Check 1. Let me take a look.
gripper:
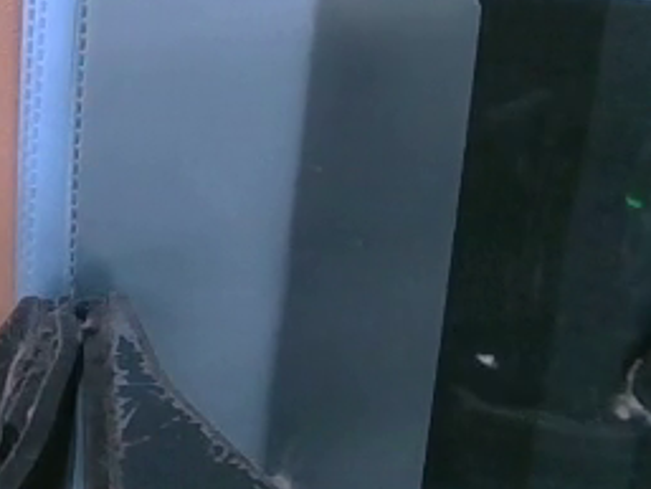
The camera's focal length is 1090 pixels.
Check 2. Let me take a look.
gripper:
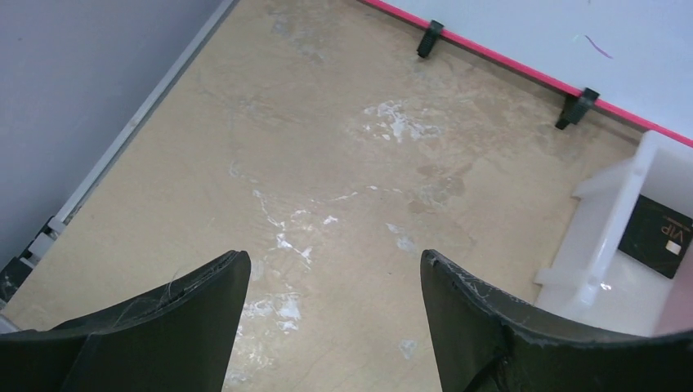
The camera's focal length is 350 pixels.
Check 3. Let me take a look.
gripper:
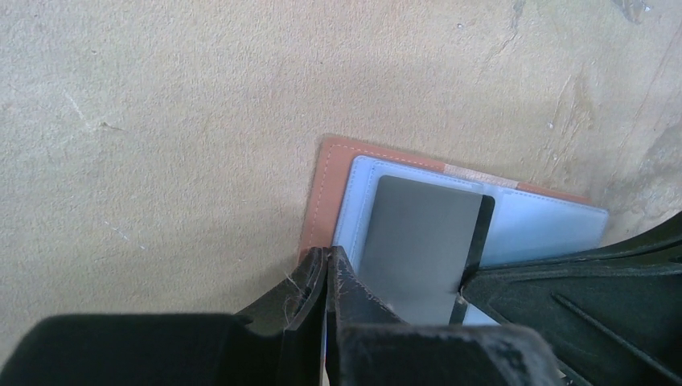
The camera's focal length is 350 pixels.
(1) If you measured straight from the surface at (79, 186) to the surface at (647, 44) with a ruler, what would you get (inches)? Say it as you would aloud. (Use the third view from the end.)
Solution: Three inches.
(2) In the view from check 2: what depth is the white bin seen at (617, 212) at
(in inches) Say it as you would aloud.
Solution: Ten inches.
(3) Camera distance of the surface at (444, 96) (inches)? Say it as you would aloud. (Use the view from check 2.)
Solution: Fourteen inches.
